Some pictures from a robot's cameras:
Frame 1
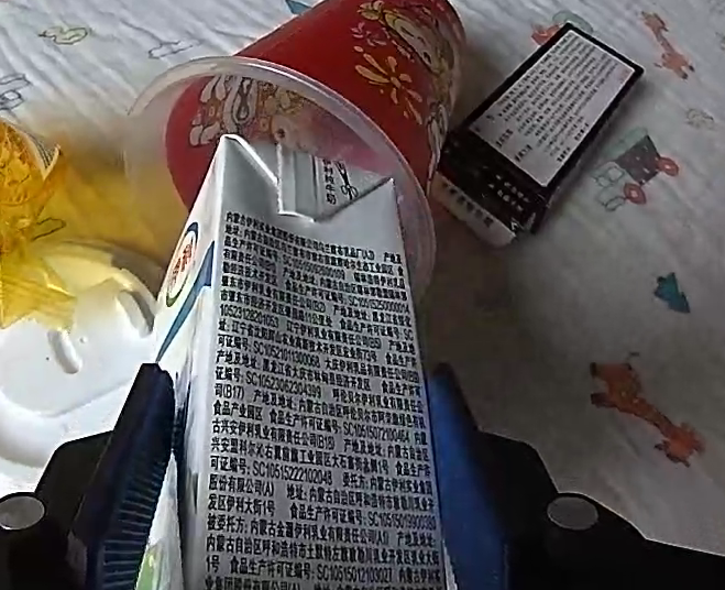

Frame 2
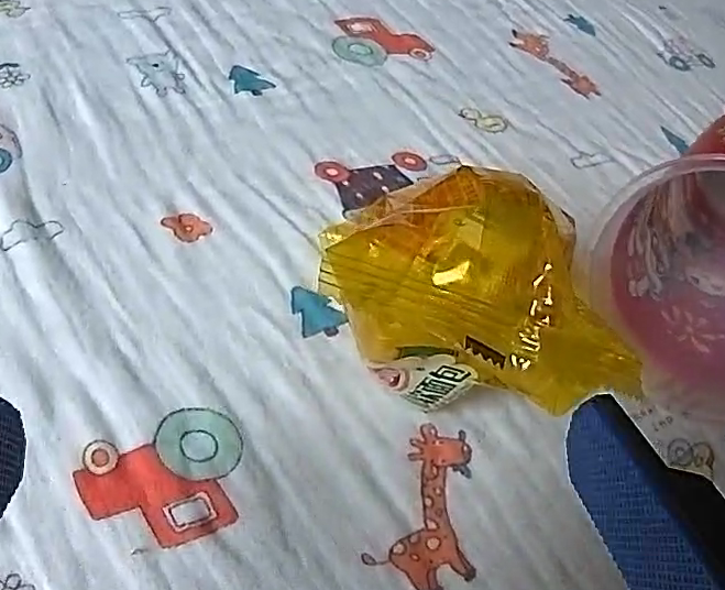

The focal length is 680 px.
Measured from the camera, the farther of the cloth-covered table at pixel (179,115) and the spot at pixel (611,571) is the cloth-covered table at pixel (179,115).
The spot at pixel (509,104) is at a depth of 28.0 cm.
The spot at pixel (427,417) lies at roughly 19.3 cm from the camera.
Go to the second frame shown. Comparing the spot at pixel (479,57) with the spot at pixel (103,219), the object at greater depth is the spot at pixel (479,57).
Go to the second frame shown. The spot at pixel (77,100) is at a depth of 22.2 cm.
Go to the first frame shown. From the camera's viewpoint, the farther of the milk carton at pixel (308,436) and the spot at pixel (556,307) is the spot at pixel (556,307).
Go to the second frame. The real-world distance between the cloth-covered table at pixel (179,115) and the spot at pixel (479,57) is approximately 14.1 cm.
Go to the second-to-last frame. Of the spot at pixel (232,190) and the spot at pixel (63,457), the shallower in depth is the spot at pixel (63,457).
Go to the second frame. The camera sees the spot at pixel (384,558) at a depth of 16.8 cm.
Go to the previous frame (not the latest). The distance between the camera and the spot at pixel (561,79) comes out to 26.9 cm.
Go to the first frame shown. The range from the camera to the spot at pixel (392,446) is 11.4 cm.
